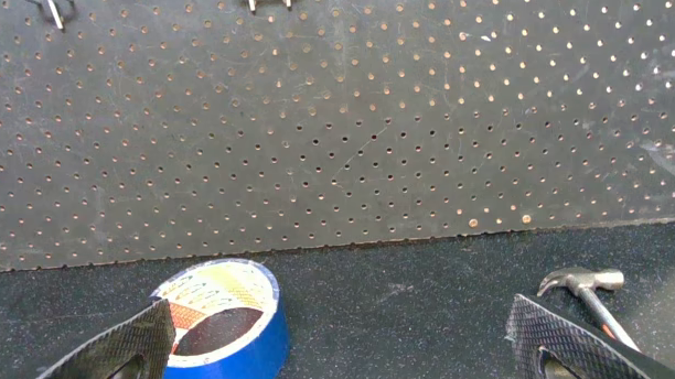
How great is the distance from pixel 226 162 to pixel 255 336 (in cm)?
16.6

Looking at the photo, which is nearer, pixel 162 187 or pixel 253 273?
pixel 253 273

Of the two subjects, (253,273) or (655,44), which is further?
(655,44)

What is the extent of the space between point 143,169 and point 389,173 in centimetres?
22.3

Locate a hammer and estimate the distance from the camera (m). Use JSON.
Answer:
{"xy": [586, 292], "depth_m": 0.268}

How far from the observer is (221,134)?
12.50 inches

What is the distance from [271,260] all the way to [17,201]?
0.244m

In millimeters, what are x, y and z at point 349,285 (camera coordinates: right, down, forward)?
(10, 83, 309)

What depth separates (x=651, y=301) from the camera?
0.270 meters

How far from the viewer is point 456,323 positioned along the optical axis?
0.268m

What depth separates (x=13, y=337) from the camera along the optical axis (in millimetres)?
286

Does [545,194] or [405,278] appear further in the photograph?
[545,194]

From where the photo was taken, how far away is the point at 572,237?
1.108 ft

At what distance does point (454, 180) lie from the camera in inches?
12.95

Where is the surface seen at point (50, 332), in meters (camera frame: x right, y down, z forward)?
(-0.229, 0.114, 0.288)

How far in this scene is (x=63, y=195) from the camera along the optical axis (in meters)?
0.337

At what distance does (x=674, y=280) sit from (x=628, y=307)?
0.058m

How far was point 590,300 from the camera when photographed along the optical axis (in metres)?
0.262
